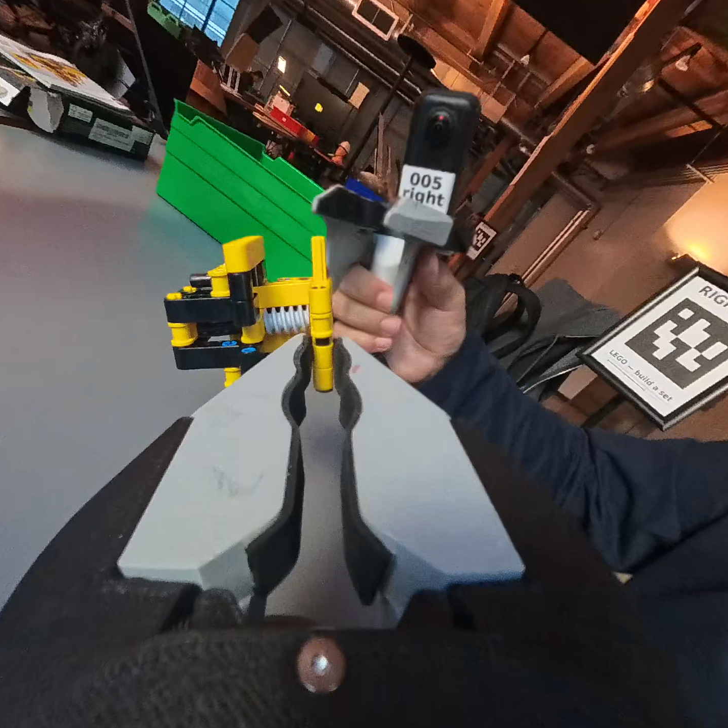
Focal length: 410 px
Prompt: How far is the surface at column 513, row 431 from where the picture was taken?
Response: Somewhere near 37.0 centimetres.

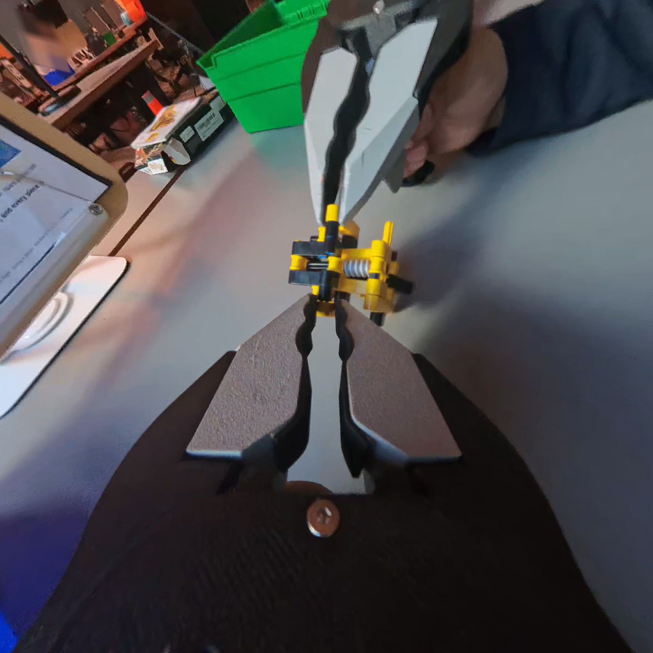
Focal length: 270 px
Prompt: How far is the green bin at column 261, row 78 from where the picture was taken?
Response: Somewhere near 36.5 centimetres.

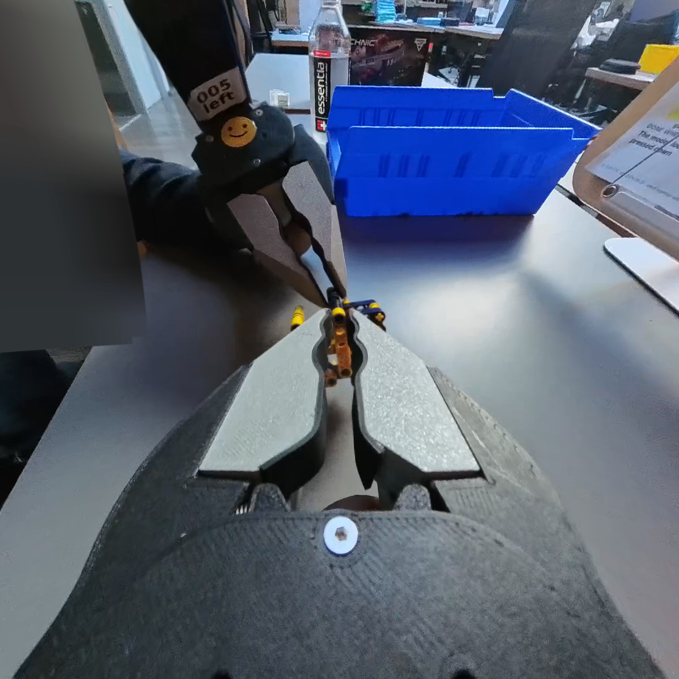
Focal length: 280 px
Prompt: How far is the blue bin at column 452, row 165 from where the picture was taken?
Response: Somewhere near 33.2 centimetres.

